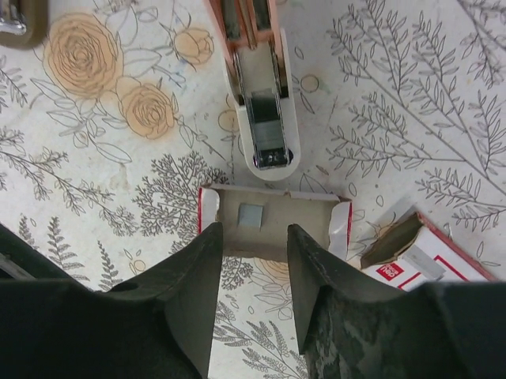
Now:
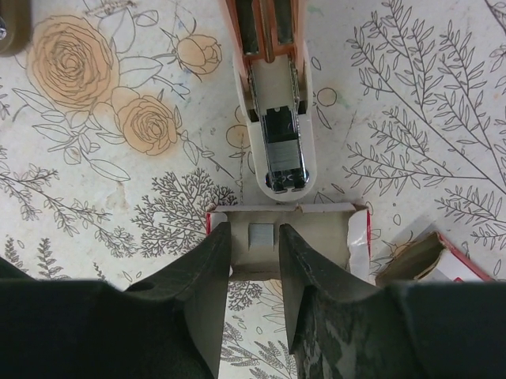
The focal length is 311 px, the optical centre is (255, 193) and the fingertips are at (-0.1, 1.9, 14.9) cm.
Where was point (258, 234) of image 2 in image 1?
[248, 214]
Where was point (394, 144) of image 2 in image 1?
[374, 127]
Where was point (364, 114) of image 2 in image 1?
[344, 100]
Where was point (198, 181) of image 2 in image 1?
[192, 163]
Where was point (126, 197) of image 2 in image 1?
[128, 178]
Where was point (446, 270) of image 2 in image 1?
[427, 249]
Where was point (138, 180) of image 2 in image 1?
[139, 162]
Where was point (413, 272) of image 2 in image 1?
[394, 250]
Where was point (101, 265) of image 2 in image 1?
[104, 243]
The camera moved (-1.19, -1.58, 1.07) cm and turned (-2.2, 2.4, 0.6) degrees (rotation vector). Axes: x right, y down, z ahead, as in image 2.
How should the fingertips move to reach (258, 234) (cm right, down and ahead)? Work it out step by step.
Same point in image 1: (248, 214)
Lens distortion: small
Without the rotation = (248, 214) rotated by (2.2, -2.4, -0.6) degrees = (235, 202)
Disparity in y = 202 - 234 = -32 px
Pixels from centre = 202 - 193 = 9 px
Depth = (focal length * move down - pixels from centre * move ahead) / disparity = (311 * (-1.58) - 9 * 1.07) / (-32) = (-491.38 - 9.63) / (-32) = -501.01 / (-32) = 15.7 cm
Right of the camera = (x - centre x) * depth / focal length = (258 - 255) * 15.7 / 311 = 0.2 cm
Down from the camera = (y - centre y) * depth / focal length = (234 - 193) * 15.7 / 311 = 2.1 cm
Offset = (right, down, depth) - fingertips = (0.2, 2.1, 15.7) - (-0.1, 1.9, 14.9) = (0.3, 0.2, 0.8) cm
Between the fingers? yes
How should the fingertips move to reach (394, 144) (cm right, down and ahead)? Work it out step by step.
Same point in image 1: (374, 127)
Lens distortion: small
Without the rotation = (374, 127) rotated by (2.2, -2.4, -0.6) degrees = (360, 114)
Disparity in x = 360 - 394 = -34 px
Pixels from centre = 360 - 255 = 105 px
Depth = (focal length * move right - pixels from centre * move ahead) / disparity = (311 * (-1.19) - 105 * 1.07) / (-34) = (-370.09 - 112.35) / (-34) = -482.44 / (-34) = 14.2 cm
Right of the camera = (x - centre x) * depth / focal length = (394 - 255) * 14.2 / 311 = 6.3 cm
Down from the camera = (y - centre y) * depth / focal length = (144 - 193) * 14.2 / 311 = -2.2 cm
Offset = (right, down, depth) - fingertips = (6.3, -2.2, 14.2) - (-0.1, 1.9, 14.9) = (6.4, -4.1, -0.7) cm
Between the fingers? no
